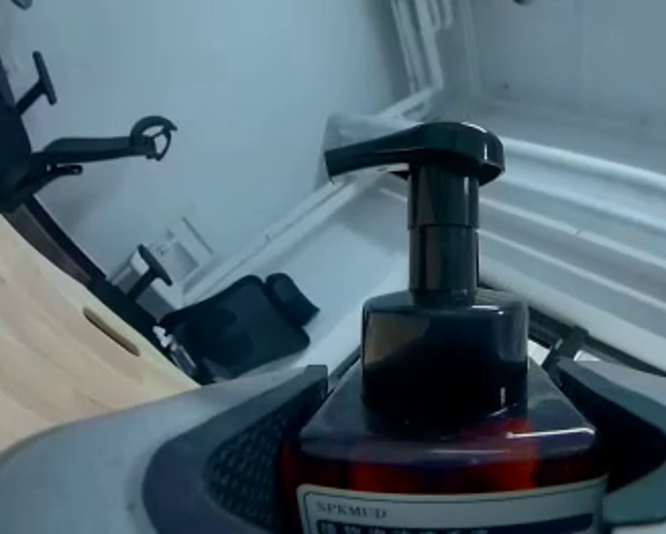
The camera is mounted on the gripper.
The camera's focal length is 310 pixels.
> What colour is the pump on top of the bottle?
The pump is black.
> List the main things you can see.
Pump bottle, gripper jaws, wooden surface, black chairs, pale walls
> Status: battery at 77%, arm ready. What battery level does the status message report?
The battery level is reported as 77%.
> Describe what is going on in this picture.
A gripper with dark, textured pads is around a dark pump bottle with a pale label. The view is tilted, with a light wooden surface at the left and black office chairs behind it. The background is a pale room with white walls.
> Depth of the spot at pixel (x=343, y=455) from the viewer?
around 0.3 ft
